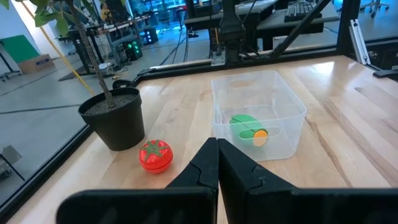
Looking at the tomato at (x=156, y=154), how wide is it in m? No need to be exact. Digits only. 0.05
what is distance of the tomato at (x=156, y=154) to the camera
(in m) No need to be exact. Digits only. 0.32
